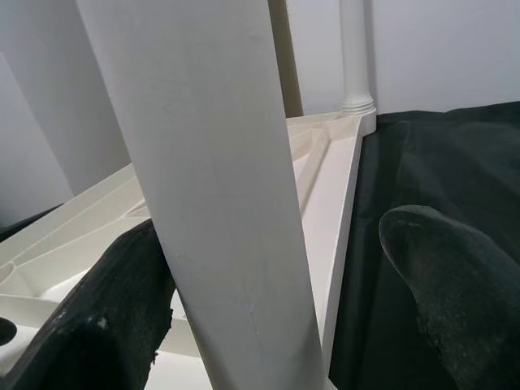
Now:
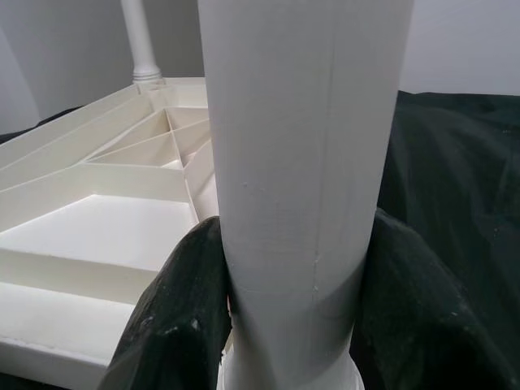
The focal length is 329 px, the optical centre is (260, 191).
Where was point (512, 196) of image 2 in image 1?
out of view
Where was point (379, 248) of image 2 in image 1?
on the gripper
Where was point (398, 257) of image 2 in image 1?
on the gripper
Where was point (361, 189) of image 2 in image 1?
moved
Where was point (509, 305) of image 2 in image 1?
out of view
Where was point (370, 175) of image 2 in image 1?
moved
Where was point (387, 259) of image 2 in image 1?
on the gripper
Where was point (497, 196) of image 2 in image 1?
out of view
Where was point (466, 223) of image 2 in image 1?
out of view
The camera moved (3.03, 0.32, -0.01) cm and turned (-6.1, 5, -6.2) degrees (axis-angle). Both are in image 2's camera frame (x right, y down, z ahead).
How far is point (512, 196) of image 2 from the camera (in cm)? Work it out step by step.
Match in image 1: out of view, so can't triangulate
Depth ≈ 30.1 cm
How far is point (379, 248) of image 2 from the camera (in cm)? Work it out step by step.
Match in image 1: it moves with the camera, so can't triangulate
Depth ≈ 6.9 cm
